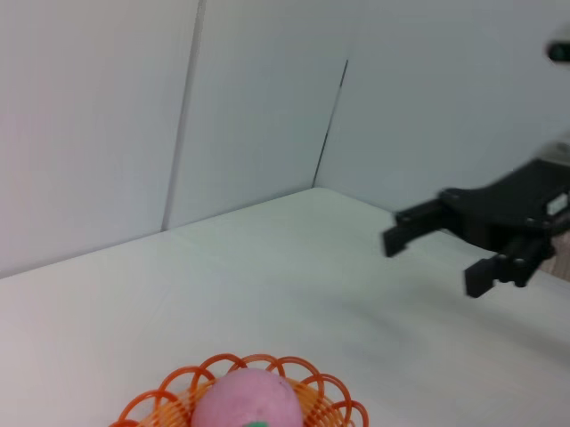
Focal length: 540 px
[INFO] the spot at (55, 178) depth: 45.4cm.
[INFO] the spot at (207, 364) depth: 35.2cm.
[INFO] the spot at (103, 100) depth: 46.2cm.
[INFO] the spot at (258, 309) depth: 49.4cm.
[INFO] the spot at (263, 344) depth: 44.5cm.
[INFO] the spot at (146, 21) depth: 46.7cm.
